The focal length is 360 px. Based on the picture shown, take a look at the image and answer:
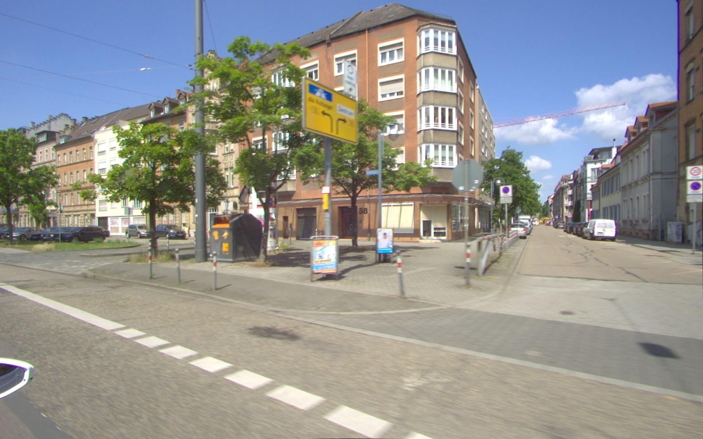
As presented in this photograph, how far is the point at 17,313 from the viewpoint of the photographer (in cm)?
660

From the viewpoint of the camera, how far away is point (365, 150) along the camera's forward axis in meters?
15.7

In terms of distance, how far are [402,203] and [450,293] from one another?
2012cm

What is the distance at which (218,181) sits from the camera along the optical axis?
1537cm

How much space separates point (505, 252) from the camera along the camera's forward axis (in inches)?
714

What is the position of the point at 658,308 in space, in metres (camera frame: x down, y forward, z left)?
(1.42, 6.47, -5.51)

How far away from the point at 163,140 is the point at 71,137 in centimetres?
6273

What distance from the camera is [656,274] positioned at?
10.3 m

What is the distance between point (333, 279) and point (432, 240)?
18.4 m

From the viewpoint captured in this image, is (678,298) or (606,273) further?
(606,273)

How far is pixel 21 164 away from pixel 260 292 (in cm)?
3160

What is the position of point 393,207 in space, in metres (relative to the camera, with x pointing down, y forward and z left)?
(-1.43, 28.19, -3.27)

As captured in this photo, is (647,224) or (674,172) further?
(647,224)

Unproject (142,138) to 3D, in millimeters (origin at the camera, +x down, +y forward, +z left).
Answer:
(-3413, 14512, 8444)

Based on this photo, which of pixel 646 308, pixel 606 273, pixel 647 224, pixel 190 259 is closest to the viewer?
pixel 646 308

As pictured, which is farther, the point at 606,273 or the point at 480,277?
the point at 606,273

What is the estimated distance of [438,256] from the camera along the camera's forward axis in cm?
1623

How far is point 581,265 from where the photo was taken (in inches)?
497

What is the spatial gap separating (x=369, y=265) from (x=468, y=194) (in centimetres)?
432

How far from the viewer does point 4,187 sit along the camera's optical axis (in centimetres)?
2680

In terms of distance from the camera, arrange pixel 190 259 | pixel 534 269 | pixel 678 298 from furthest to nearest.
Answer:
pixel 190 259
pixel 534 269
pixel 678 298

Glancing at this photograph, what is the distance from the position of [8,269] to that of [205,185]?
8.00 meters

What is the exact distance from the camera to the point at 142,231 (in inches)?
1665
